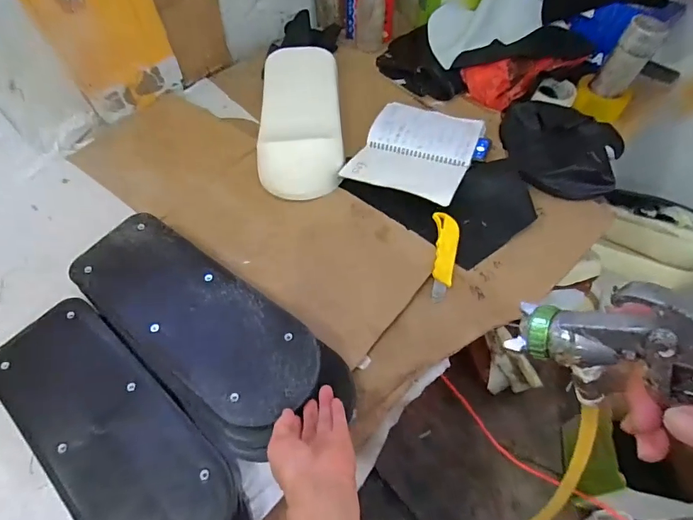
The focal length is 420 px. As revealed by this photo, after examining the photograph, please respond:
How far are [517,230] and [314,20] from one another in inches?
31.96

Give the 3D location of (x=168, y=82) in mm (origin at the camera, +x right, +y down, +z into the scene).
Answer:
(-386, -386, 920)

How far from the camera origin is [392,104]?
887 mm

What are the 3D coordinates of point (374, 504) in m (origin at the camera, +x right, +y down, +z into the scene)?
(0.071, 0.623, 1.081)

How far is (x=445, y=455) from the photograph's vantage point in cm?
116.7

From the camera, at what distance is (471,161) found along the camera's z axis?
785 mm

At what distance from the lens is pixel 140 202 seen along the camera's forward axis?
793 millimetres

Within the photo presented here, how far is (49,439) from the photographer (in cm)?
53.2

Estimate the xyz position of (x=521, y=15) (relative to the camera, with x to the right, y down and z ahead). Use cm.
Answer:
(39.8, -55.8, 96.4)

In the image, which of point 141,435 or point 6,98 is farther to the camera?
point 6,98

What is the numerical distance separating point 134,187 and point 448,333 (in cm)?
63.6

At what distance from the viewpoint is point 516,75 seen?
0.894m

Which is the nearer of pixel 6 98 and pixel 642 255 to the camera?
pixel 6 98

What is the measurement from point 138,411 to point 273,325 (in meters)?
0.200

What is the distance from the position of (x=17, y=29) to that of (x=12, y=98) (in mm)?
118

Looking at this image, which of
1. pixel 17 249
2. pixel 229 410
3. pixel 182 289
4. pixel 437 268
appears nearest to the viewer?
pixel 229 410

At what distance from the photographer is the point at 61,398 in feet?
1.831

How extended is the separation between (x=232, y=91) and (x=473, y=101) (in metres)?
0.533

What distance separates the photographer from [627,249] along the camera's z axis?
1193 mm

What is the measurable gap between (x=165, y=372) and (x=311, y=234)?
317 mm

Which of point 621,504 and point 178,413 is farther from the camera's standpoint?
point 621,504

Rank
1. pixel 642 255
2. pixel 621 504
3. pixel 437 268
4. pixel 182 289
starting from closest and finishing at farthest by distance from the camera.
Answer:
1. pixel 182 289
2. pixel 437 268
3. pixel 621 504
4. pixel 642 255

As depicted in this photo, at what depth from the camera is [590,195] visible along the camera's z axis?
726 mm
